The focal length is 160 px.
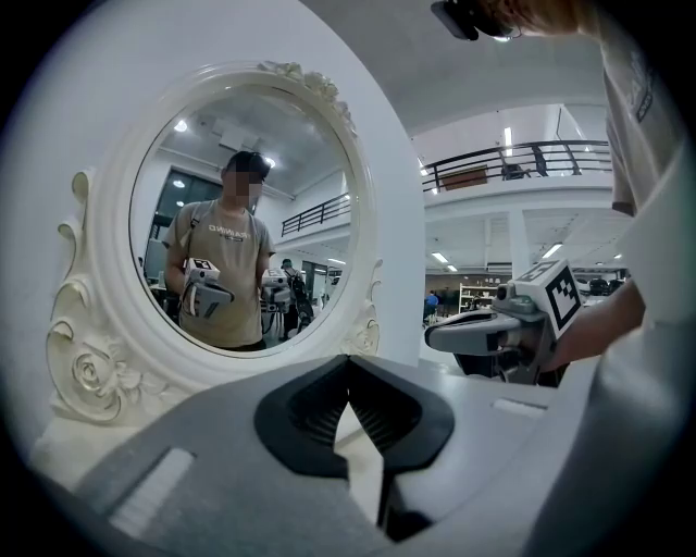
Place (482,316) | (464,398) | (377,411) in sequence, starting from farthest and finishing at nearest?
(482,316)
(377,411)
(464,398)

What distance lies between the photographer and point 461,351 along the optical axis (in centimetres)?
14.9

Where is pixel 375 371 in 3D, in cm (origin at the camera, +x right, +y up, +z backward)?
(1.5, -5.2, -8.1)

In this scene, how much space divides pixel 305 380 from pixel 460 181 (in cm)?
392.8

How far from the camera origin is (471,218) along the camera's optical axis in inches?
98.29

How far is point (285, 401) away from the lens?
0.180 ft

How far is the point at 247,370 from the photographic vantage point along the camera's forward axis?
9.18 inches

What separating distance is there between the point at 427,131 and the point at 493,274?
194.98 inches

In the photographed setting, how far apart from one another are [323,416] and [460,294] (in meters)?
6.38

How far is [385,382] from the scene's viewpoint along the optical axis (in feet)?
0.23

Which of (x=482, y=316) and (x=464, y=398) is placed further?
(x=482, y=316)

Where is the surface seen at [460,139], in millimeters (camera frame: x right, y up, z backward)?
(2352, 2854, -2441)

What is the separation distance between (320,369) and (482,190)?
334.4 centimetres

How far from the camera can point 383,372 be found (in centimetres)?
7.9

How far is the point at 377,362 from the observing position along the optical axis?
93 mm

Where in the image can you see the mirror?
(245,207)

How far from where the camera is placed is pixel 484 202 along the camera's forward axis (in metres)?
2.15

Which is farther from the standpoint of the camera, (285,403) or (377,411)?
(377,411)
